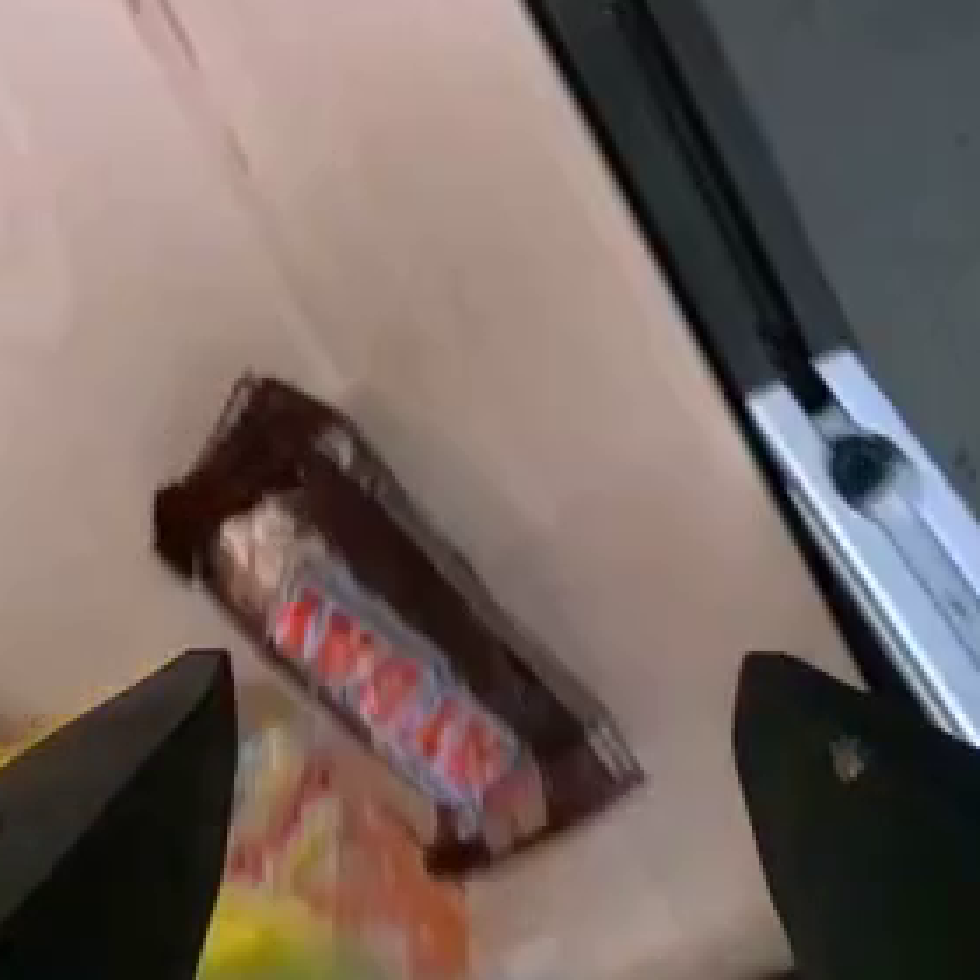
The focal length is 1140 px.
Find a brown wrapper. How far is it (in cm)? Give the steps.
Position in the image: (292, 526)
Edge pixels: (211, 434), (555, 831)
Span in pixels = √((555 - 211)² + (831 - 434)²) = 525 px
Real span ≈ 8.9 cm
Depth = focal length · real span / span in pixels = 1140 · 8.9 / 525 = 19.3 cm
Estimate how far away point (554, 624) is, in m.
0.20
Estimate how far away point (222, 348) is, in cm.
18.3
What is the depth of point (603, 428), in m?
0.19
